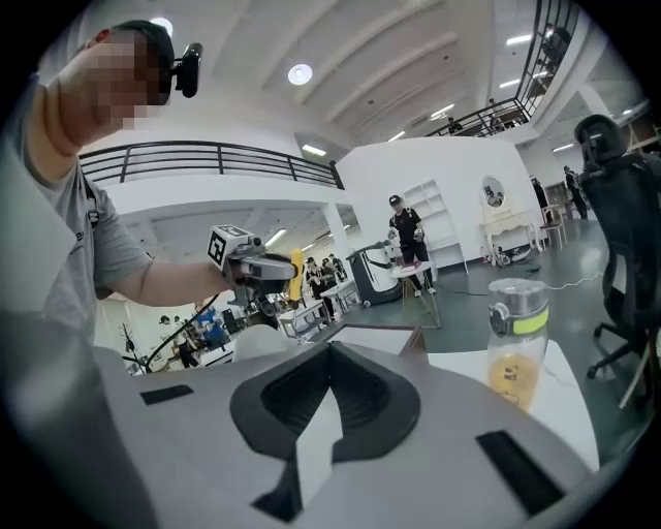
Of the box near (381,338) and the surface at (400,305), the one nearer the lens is the box near (381,338).
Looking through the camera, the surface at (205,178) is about 1.6 meters away.
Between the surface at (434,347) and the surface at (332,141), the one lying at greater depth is the surface at (332,141).
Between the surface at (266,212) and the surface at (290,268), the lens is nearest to the surface at (290,268).
